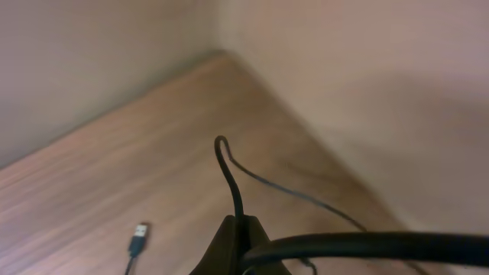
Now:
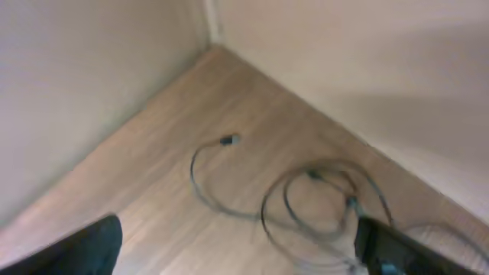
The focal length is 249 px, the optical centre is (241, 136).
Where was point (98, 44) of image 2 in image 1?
[57, 13]
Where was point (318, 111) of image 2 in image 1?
[343, 162]
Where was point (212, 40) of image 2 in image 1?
[225, 46]
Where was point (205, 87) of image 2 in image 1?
[201, 102]
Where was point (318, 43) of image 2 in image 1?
[374, 78]
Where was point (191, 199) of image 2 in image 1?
[150, 260]
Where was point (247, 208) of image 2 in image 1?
out of view
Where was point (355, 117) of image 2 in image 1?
[396, 183]
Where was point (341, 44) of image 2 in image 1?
[412, 86]
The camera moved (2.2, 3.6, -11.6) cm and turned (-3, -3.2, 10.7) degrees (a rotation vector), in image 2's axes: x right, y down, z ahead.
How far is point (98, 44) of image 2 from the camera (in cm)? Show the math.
Same point in image 1: (57, 13)
Lens distortion: small
Corrected for the turn = (57, 13) rotated by (3, 3.2, -10.7) degrees = (54, 37)
Shift in x = 54 − 98 = -44 px
Pixels from centre = 54 − 241 = -187 px
Depth = (focal length × move right − pixels from centre × move ahead) ÷ shift = (249 × 2.2 − (-187) × (-11.6)) ÷ (-44) = (547.8 − 2169.2) ÷ (-44) = -1621.4 ÷ (-44) = 36.9 cm
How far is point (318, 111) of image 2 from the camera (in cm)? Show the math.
Same point in image 1: (343, 162)
Lens distortion: small
Corrected for the turn = (343, 162) rotated by (3, 3.2, -10.7) degrees = (361, 128)
Shift in x = 361 − 318 = 43 px
Pixels from centre = 361 − 241 = 120 px
Depth = (focal length × move right − pixels from centre × move ahead) ÷ shift = (249 × 2.2 − 120 × (-11.6)) ÷ 43 = (547.8 − (-1392)) ÷ 43 = 1939.8 ÷ 43 = 45.1 cm
